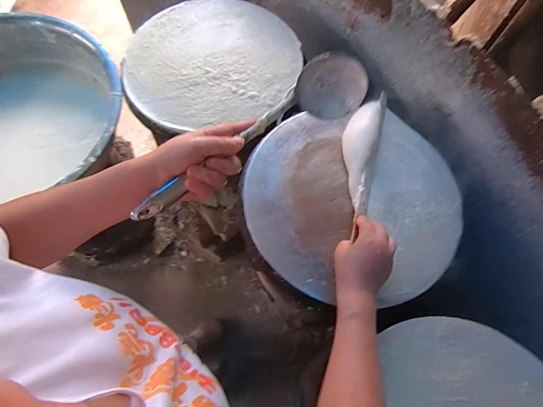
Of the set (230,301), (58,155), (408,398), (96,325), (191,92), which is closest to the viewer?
(96,325)

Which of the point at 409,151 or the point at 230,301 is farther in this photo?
the point at 230,301

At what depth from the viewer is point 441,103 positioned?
686mm

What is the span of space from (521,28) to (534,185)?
0.304 metres

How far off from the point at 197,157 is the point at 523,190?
0.575 meters

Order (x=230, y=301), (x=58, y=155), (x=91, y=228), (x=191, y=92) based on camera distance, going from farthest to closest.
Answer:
(x=230, y=301)
(x=58, y=155)
(x=191, y=92)
(x=91, y=228)

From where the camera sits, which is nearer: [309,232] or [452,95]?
[309,232]

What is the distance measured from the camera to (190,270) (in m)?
1.447

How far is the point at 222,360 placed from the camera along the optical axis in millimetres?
1319

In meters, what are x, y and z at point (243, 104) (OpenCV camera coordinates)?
(-0.057, -0.200, 0.674)

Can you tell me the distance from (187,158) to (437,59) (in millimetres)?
546

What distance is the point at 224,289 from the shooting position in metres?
1.396

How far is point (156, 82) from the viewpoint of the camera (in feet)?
2.275

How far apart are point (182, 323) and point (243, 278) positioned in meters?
0.318

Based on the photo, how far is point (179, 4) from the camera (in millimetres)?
785

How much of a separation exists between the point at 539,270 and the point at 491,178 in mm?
185

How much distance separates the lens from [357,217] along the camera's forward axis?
525 mm

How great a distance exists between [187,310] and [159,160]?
3.895 feet

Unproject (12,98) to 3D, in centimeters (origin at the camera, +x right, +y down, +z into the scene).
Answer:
(-77.0, -31.3, 99.2)

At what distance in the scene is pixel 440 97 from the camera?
0.680 m

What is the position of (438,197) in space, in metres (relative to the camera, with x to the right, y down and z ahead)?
(0.295, -0.010, 0.588)

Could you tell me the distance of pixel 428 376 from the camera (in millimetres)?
483

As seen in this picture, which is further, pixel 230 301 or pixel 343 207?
pixel 230 301
